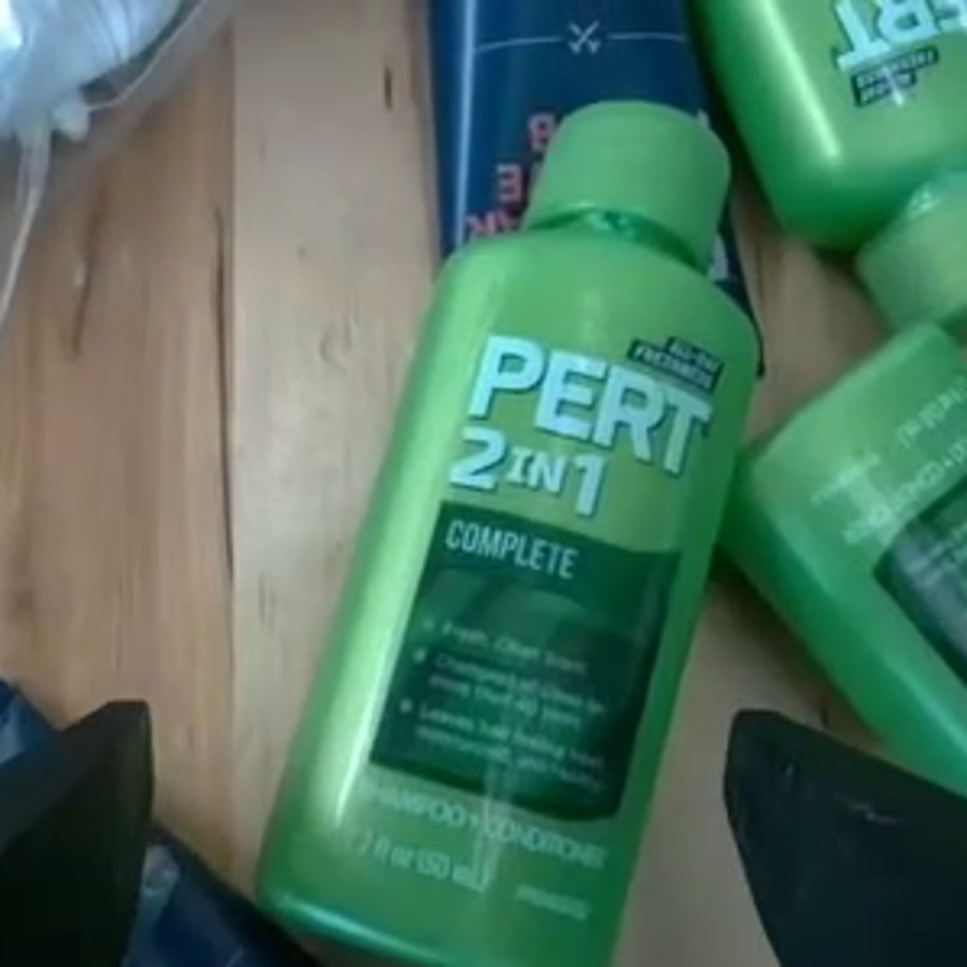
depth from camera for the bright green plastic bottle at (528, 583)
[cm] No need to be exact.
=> 11
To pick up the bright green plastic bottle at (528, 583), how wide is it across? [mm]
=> 36
